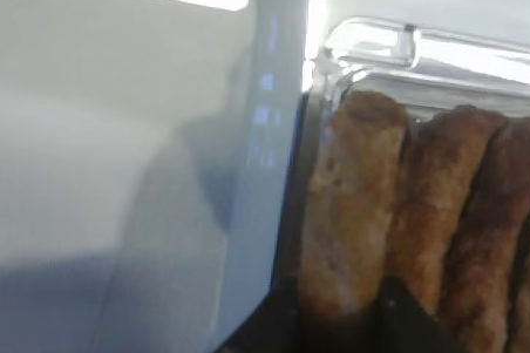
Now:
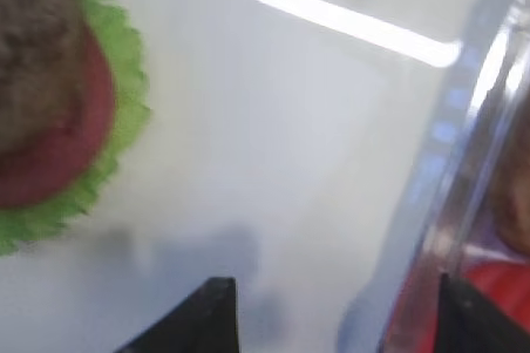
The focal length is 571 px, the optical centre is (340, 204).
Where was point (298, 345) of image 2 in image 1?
out of view
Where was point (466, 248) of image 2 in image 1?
out of view
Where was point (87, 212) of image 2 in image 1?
out of view
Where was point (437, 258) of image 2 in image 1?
out of view
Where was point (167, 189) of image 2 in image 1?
out of view
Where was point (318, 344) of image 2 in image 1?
out of view
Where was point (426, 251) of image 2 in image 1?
out of view
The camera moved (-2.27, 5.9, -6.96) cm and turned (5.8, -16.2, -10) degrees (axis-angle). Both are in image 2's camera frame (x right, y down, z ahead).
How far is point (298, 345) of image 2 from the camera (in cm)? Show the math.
In image 1: out of view, so can't triangulate
Depth ≈ 25.1 cm
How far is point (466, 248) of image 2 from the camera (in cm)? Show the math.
In image 1: out of view, so can't triangulate
Depth ≈ 22.5 cm
